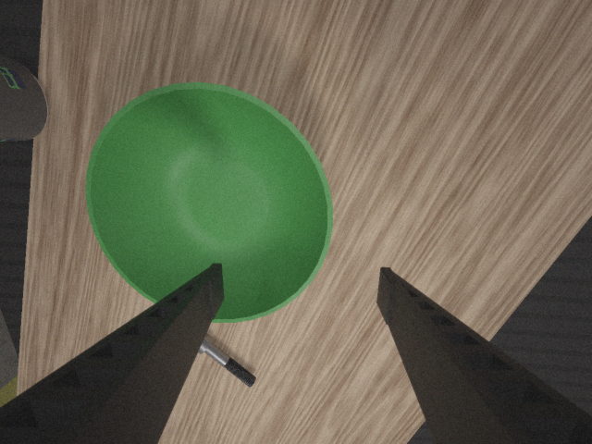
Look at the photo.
Q: Which is further off, the bowl near (209, 197) or the bolt near (227, 361)?
A: bolt
Q: How distant is the bolt near (227, 361) from the bowl near (209, 197)? In cm, please.
A: 14.6
Q: Could you tell me how far apart the point at (486, 274) and the point at (240, 60) really are? In cm, please.
A: 23.5
Q: How far off is the point at (157, 200) from the point at (86, 303)? In cm, please.
A: 13.3
